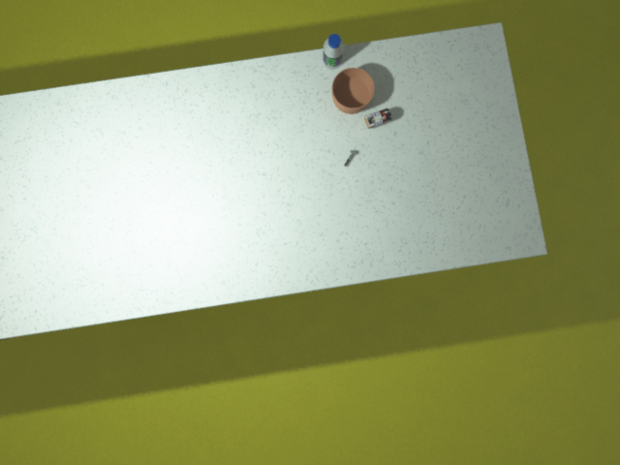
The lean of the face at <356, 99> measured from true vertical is 90°.
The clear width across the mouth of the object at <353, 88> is 10.1 centimetres.
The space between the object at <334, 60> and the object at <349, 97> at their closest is 2.9 centimetres.
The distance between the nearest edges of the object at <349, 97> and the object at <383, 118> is 1.7 centimetres.
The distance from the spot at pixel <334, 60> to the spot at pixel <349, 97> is 9.7 centimetres.
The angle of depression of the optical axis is 85°.
